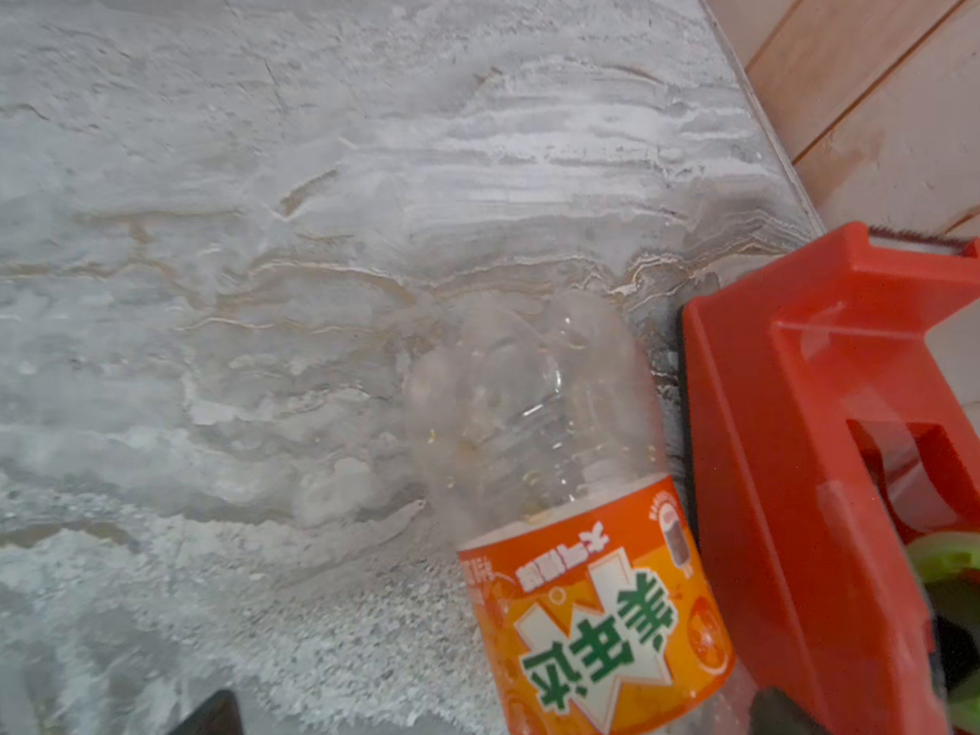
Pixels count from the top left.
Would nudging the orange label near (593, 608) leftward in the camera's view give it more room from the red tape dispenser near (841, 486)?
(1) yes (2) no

(1) yes

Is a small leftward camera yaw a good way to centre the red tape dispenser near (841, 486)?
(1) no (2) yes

(1) no

